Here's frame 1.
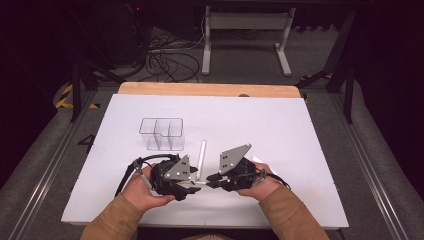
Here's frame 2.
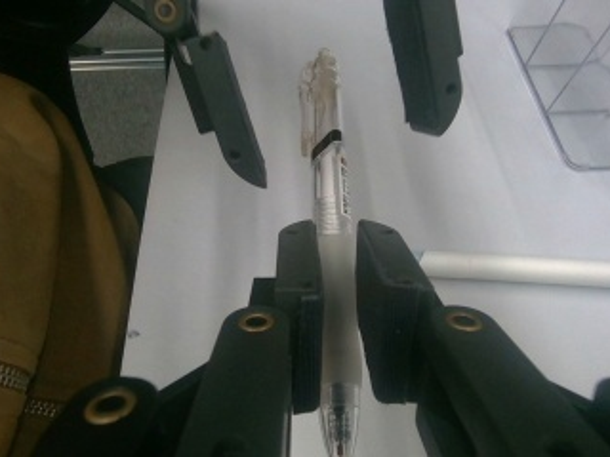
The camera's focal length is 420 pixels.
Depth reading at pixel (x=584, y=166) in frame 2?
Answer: Roughly 23.9 centimetres
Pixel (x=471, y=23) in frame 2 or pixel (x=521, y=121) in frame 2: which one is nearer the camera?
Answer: Pixel (x=521, y=121) in frame 2
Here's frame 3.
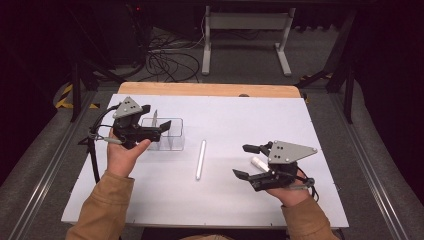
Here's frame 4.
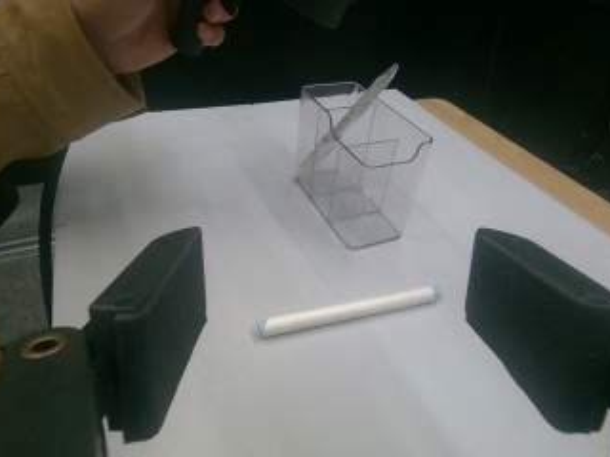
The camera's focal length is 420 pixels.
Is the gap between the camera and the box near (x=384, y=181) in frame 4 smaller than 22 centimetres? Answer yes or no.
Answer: No
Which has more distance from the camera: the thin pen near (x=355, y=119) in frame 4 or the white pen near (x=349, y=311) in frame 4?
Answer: The thin pen
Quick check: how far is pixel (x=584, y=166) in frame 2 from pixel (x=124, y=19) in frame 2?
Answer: Roughly 154.2 centimetres
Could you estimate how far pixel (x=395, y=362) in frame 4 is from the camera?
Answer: Roughly 28.5 centimetres
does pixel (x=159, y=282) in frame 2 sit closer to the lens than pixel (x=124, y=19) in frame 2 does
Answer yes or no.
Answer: Yes
